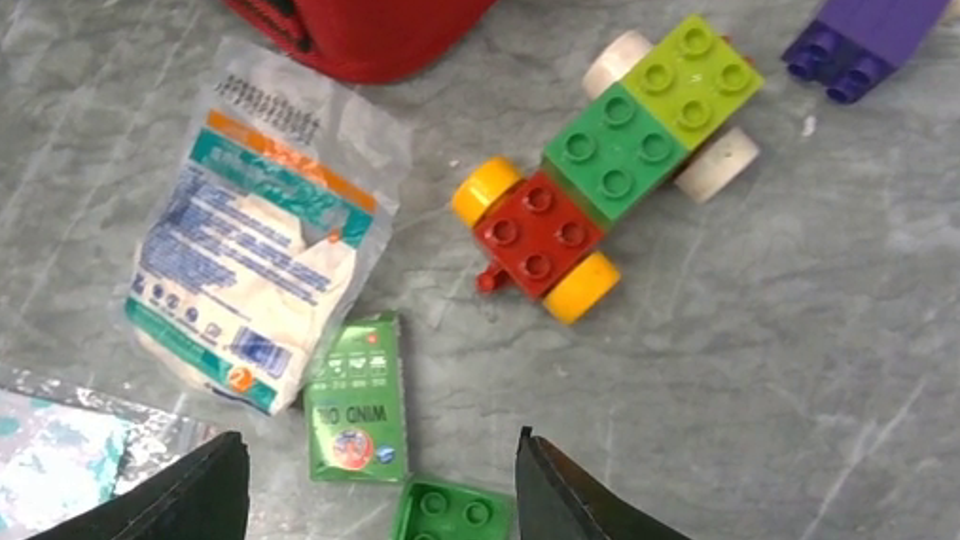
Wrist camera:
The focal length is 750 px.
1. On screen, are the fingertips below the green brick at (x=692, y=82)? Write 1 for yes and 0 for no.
1
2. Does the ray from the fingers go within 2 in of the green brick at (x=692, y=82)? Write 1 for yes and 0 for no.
0
